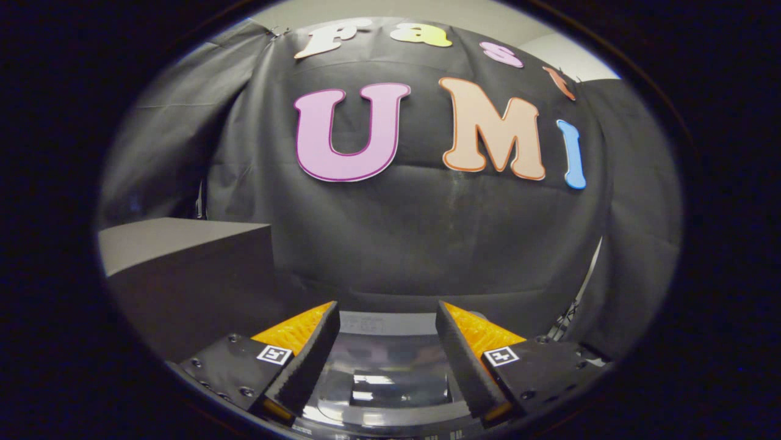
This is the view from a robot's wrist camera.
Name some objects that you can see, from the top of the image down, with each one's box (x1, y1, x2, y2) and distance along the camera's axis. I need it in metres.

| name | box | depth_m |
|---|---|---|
| orange letter | [439, 78, 545, 180] | 0.372 |
| purple letter | [294, 83, 411, 182] | 0.421 |

